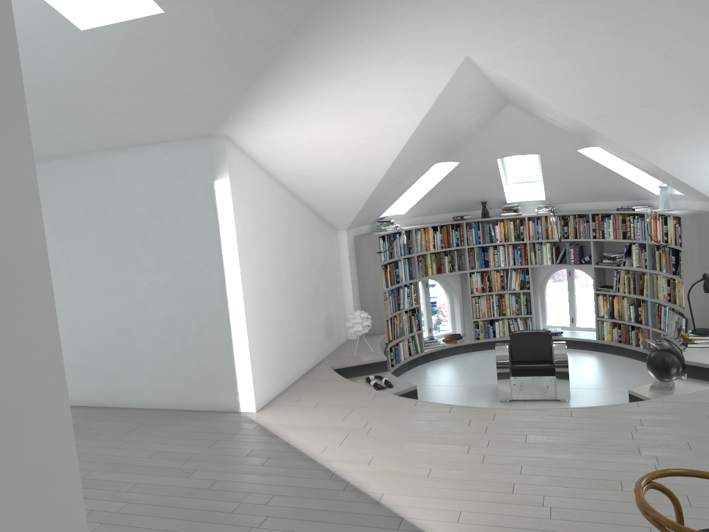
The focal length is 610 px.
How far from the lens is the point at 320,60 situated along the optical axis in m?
4.38

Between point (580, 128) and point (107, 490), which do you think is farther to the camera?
point (580, 128)

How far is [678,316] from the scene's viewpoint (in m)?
7.32

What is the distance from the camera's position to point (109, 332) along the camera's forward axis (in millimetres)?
6270

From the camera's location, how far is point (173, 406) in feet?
20.1

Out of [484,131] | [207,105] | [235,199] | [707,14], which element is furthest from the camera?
[484,131]

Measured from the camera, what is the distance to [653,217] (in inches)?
295

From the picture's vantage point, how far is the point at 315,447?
16.1ft

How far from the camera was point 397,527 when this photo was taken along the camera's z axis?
366cm

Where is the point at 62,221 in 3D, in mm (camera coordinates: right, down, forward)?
(-2991, -269, 6289)

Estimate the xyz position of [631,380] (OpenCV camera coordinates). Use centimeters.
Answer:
(347, 166, 768)

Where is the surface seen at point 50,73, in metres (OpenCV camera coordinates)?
(-2.33, -1.33, 4.70)

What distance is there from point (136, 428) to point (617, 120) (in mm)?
5035

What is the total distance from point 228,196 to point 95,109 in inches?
52.2

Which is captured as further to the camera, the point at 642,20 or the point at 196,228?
the point at 196,228

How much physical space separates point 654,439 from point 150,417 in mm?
4438

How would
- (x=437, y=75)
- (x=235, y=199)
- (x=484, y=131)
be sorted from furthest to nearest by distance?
(x=484, y=131) > (x=235, y=199) > (x=437, y=75)

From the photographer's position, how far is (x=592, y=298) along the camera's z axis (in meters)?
31.3

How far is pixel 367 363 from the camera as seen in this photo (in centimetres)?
720

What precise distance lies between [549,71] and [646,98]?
2.91 ft

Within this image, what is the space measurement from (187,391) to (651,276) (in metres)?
5.97

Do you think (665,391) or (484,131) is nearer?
(665,391)

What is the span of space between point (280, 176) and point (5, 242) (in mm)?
3984
